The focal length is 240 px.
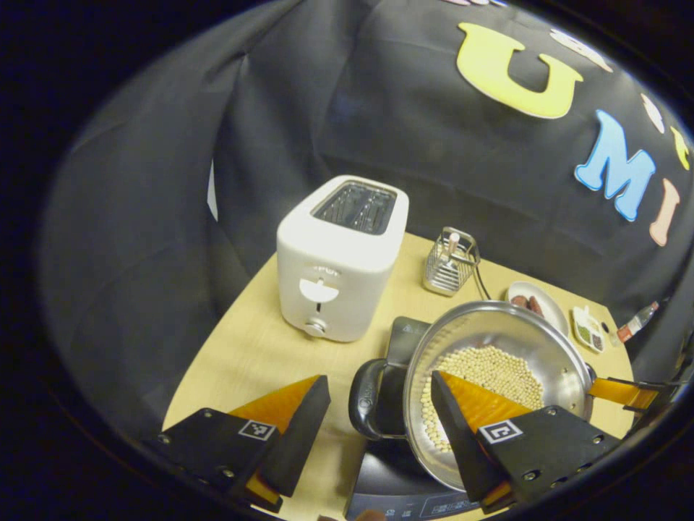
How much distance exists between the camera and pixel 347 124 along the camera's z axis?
41.0 centimetres

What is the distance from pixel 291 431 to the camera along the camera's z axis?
7.5 cm

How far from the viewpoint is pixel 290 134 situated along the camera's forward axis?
1.492ft

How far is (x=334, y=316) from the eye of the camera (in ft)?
0.92

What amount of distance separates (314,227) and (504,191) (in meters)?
0.43

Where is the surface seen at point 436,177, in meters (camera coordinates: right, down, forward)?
(0.186, -0.205, 0.440)

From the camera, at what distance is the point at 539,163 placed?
327 millimetres

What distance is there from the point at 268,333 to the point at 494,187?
541mm

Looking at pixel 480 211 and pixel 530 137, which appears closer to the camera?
pixel 530 137

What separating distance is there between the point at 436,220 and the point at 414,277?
17.5cm

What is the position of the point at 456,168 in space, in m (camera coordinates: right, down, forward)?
(0.223, -0.225, 0.411)

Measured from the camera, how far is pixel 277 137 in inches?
18.33

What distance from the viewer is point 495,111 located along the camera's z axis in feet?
0.96

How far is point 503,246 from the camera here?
0.50 meters

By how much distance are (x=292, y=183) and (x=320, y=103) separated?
239 mm

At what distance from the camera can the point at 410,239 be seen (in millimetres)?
548

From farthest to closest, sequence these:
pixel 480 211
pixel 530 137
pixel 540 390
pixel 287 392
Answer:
pixel 480 211 > pixel 530 137 > pixel 540 390 > pixel 287 392

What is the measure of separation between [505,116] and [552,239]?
15.14 inches

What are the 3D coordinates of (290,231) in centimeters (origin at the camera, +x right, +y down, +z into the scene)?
(-6.0, -3.5, 23.7)

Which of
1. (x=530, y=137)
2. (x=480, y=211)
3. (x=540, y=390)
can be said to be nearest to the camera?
(x=540, y=390)

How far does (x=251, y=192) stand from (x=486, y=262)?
2.257ft

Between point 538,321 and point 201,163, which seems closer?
point 538,321

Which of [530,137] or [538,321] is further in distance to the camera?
[530,137]
